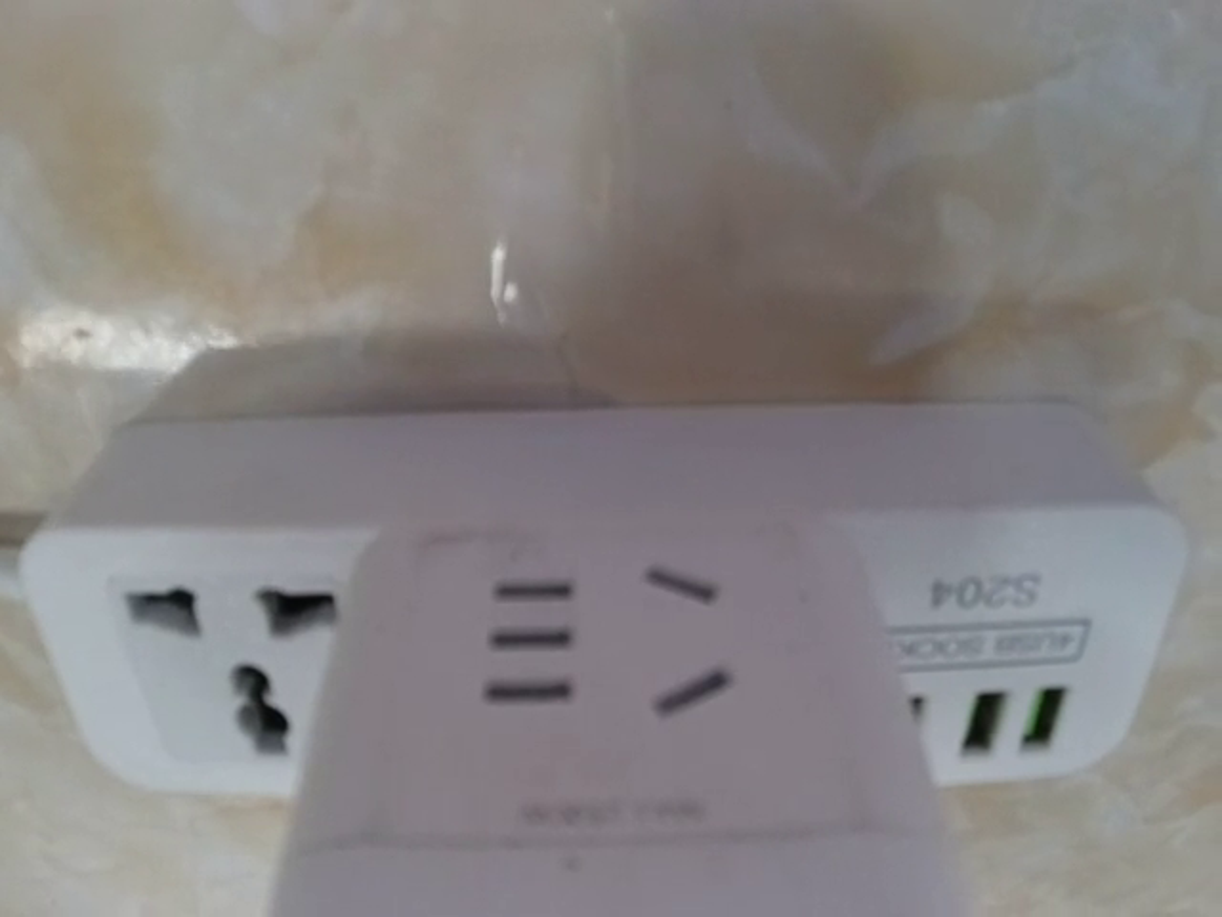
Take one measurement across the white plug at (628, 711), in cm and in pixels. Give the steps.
Physical size ≈ 5.0 cm
Edge pixels: (319, 711), (907, 711)
Size in the image = 907 − 319 = 588 px
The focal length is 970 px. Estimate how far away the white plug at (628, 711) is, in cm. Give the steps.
Depth = focal length × physical size ÷ size in the image = 970 × 5.0 ÷ 588 = 8.2 cm
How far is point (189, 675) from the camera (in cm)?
12.4
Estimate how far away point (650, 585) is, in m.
0.091
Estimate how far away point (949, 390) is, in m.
0.138
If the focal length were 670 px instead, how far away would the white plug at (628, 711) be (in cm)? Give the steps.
Depth = focal length × physical size ÷ size in the image = 670 × 5.0 ÷ 588 = 5.7 cm
